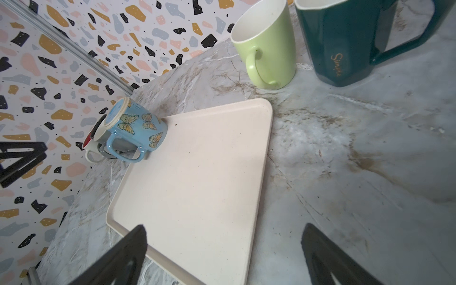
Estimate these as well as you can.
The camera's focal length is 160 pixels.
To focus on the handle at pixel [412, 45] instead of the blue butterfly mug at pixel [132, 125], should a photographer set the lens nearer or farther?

nearer

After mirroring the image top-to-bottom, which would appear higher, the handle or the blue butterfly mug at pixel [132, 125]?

the blue butterfly mug

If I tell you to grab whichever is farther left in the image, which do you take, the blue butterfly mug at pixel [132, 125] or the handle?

the blue butterfly mug

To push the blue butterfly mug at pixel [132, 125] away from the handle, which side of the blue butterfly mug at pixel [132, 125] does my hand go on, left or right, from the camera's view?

right

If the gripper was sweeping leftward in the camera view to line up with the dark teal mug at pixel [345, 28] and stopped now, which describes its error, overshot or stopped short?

overshot

